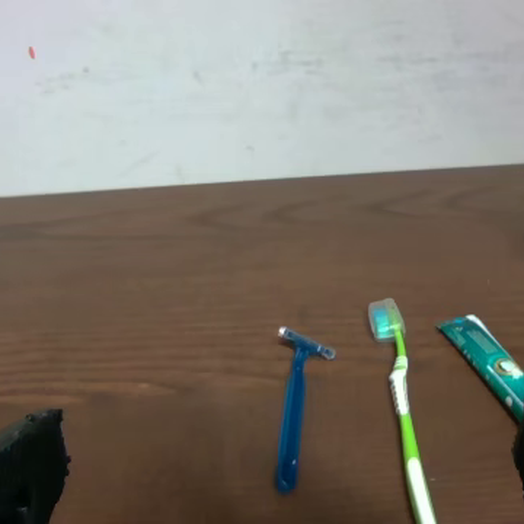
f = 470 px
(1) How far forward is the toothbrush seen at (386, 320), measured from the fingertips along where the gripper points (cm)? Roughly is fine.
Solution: 23 cm.
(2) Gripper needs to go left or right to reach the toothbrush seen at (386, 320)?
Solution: Right.
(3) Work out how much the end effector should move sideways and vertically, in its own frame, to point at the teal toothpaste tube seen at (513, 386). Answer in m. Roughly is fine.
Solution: 0.15 m right, 0.13 m down.
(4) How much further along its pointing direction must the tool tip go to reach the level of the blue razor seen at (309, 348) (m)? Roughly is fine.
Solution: 0.22 m.
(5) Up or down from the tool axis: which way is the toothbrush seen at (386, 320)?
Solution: Down.
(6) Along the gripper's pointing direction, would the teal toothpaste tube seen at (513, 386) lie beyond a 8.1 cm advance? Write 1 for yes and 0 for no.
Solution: 1
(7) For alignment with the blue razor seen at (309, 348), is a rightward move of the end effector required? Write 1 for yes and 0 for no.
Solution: 1
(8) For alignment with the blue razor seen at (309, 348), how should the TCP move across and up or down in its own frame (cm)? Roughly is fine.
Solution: 2 cm right, 14 cm down.
